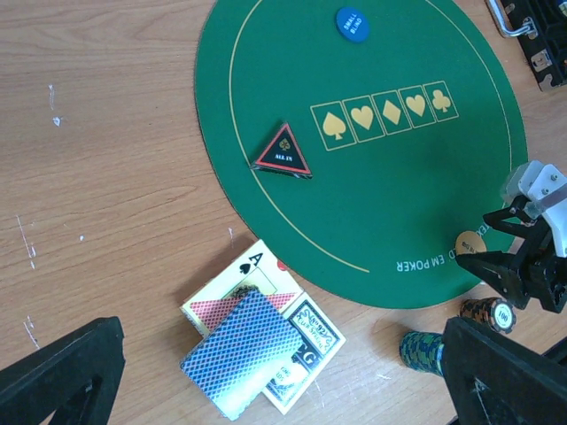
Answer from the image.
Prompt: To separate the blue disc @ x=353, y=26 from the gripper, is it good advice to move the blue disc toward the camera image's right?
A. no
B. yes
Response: B

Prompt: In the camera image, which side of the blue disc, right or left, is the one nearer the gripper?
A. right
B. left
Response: B

